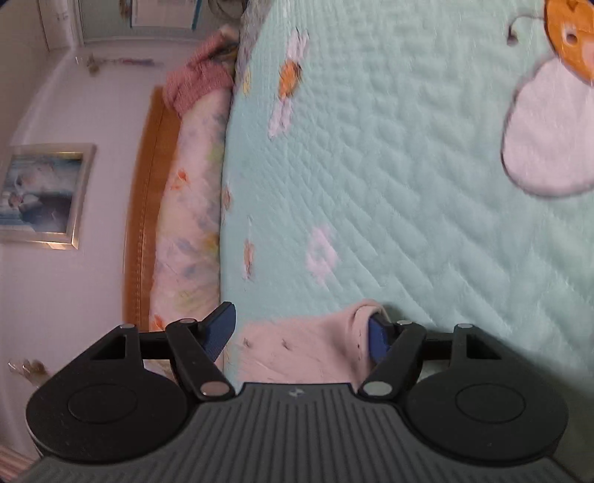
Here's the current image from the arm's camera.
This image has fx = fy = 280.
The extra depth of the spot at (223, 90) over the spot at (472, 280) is 39.4 in.
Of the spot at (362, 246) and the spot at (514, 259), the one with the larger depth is the spot at (362, 246).
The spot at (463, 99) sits 3.9 in from the camera.
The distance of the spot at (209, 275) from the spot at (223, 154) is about 19.1 in.
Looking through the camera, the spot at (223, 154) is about 41.4 in away.
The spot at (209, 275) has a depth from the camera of 37.6 in.
